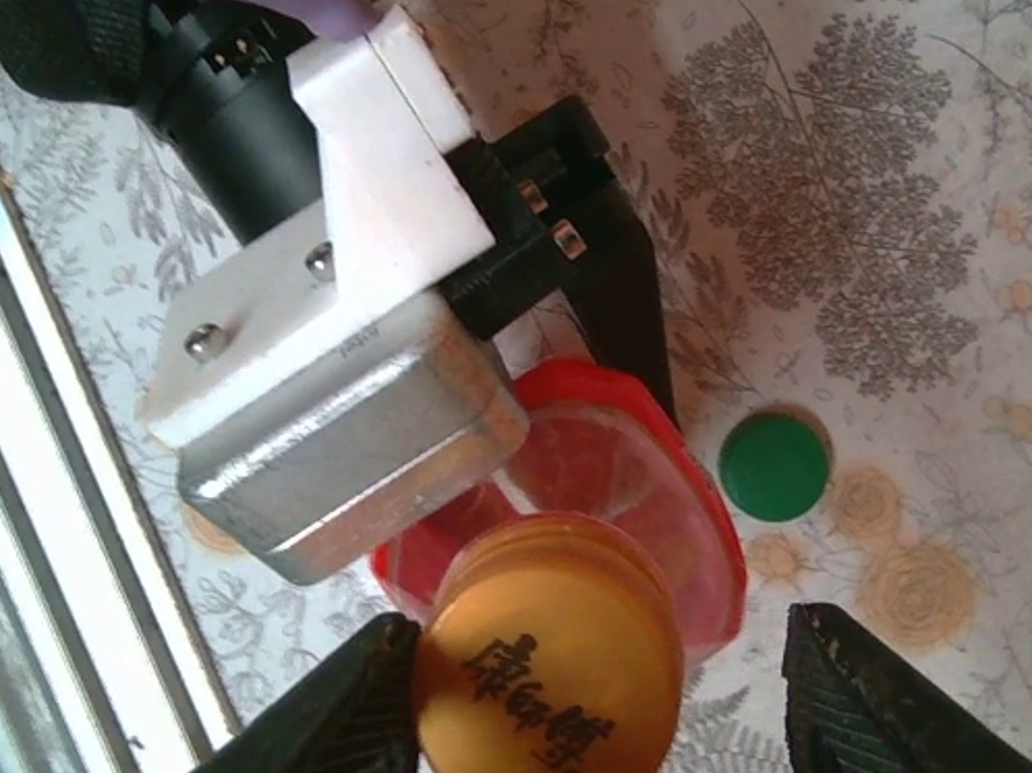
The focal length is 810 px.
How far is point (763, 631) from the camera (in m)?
0.309
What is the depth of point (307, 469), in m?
0.101
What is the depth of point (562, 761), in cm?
8.8
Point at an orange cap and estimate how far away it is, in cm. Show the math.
Location: (548, 705)
Edge pixels: (417, 662), (682, 683)
Size in the image = √((682 - 417)² + (683 - 662)²) = 266 px
Actual size ≈ 2.9 cm
Depth = focal length × actual size / size in the image = 810 × 2.9 / 266 = 8.8 cm
